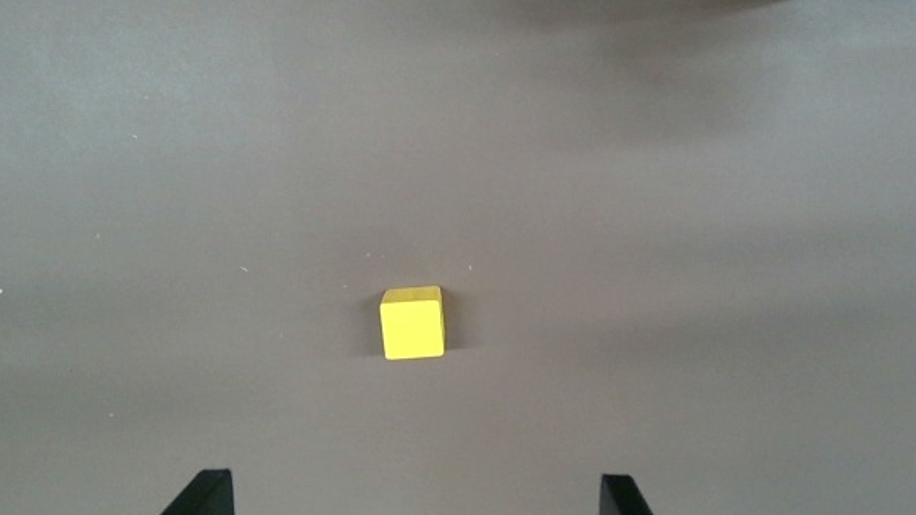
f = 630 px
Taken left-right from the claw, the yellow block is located 0.03 m left.
